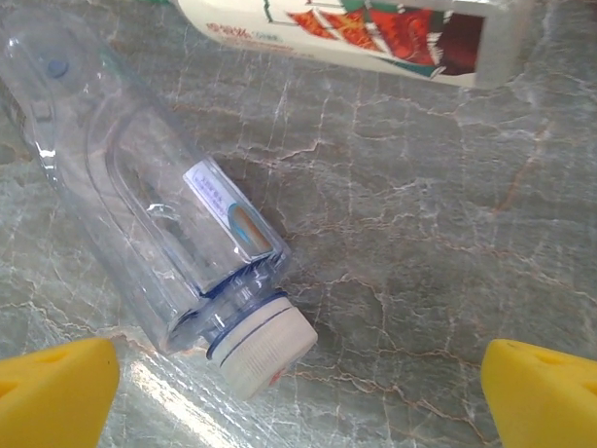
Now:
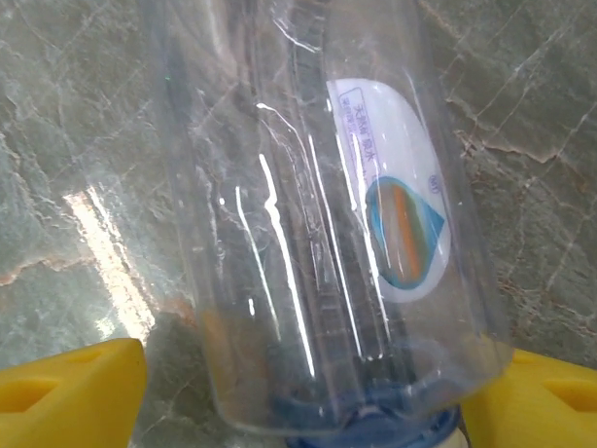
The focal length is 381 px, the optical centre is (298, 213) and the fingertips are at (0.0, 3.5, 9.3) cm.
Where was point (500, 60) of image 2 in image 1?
[266, 113]
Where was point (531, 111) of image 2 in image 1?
[294, 128]
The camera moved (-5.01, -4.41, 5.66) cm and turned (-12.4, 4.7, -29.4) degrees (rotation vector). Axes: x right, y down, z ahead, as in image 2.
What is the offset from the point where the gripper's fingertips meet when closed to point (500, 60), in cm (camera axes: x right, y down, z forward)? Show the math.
Same point in image 1: (266, 113)
Lens distortion: small
Corrected for the turn = (266, 113) rotated by (12.4, -4.7, 29.4) degrees = (312, 9)
Disparity in x = 312 - 500 = -188 px
Pixels from centre = 312 - 298 = 14 px
Depth = (focal length * move right - pixels from centre * move ahead) / disparity = (381 * (-5.01) - 14 * 5.66) / (-188) = (-1908.81 - 79.24) / (-188) = -1988.05 / (-188) = 10.6 cm
Right of the camera = (x - centre x) * depth / focal length = (500 - 298) * 10.6 / 381 = 5.6 cm
Down from the camera = (y - centre y) * depth / focal length = (60 - 213) * 10.6 / 381 = -4.3 cm
Offset = (right, down, depth) - fingertips = (5.6, -4.3, 10.6) - (0.0, 3.5, 9.3) = (5.6, -7.8, 1.3) cm
Would the fingertips close on that exact spot? no
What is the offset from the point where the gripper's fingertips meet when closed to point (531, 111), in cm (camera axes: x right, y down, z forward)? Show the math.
Same point in image 1: (294, 128)
Lens distortion: small
Corrected for the turn = (294, 128) rotated by (12.4, -4.7, 29.4) degrees = (330, 41)
Disparity in x = 330 - 531 = -201 px
Pixels from centre = 330 - 298 = 32 px
Depth = (focal length * move right - pixels from centre * move ahead) / disparity = (381 * (-5.01) - 32 * 5.66) / (-201) = (-1908.81 - 181.12) / (-201) = -2089.93 / (-201) = 10.4 cm
Right of the camera = (x - centre x) * depth / focal length = (531 - 298) * 10.4 / 381 = 6.4 cm
Down from the camera = (y - centre y) * depth / focal length = (111 - 213) * 10.4 / 381 = -2.8 cm
Offset = (right, down, depth) - fingertips = (6.4, -2.8, 10.4) - (0.0, 3.5, 9.3) = (6.4, -6.3, 1.1) cm
Would the fingertips close on that exact spot? no
